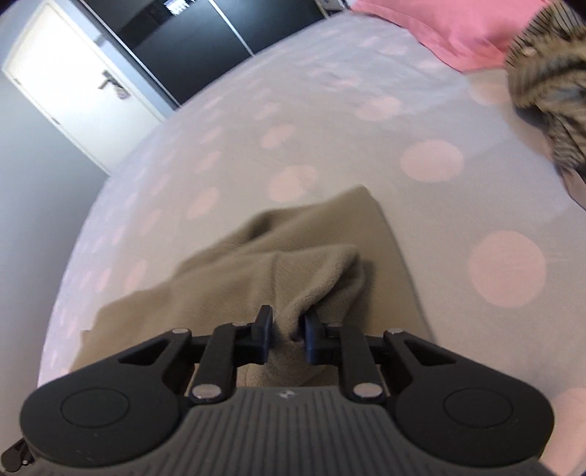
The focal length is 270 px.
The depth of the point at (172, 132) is 91.1 centimeters.
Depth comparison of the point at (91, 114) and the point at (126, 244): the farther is the point at (91, 114).
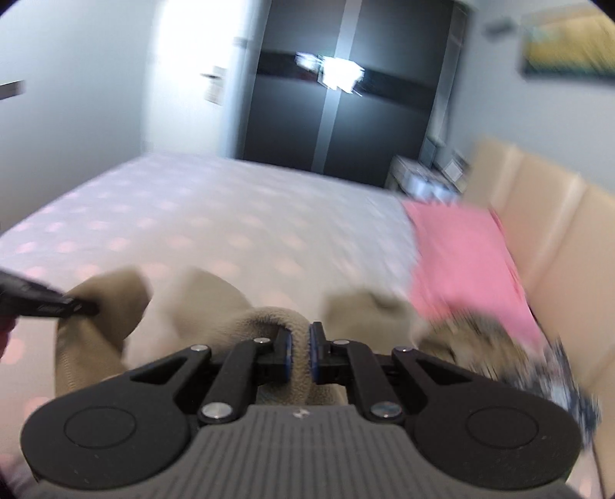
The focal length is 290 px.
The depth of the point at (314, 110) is 223.7 centimeters.
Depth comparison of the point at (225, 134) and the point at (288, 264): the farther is the point at (225, 134).
